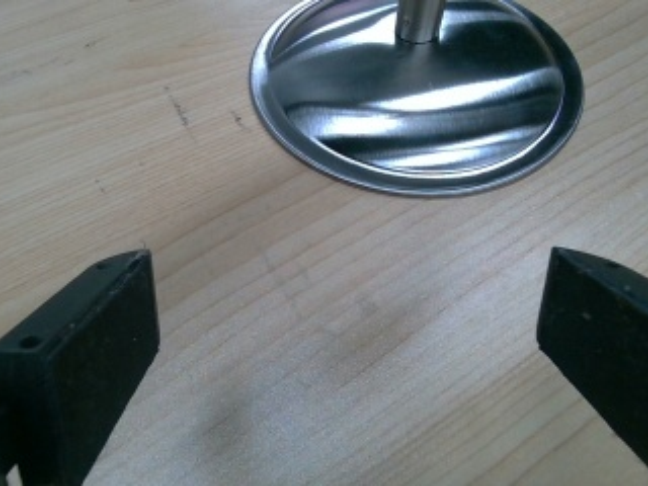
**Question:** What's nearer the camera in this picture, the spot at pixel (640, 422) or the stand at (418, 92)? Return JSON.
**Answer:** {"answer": "spot at pixel (640, 422)"}

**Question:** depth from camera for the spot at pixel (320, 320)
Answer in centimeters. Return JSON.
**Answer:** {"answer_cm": 15}

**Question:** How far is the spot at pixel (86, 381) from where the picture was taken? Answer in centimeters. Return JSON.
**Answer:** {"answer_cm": 7}

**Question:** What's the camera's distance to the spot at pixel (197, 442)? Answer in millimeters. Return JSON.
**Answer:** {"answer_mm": 127}

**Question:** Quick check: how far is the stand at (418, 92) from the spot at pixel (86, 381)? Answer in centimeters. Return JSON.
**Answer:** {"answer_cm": 17}

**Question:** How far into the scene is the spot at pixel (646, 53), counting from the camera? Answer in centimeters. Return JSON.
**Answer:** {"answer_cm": 21}

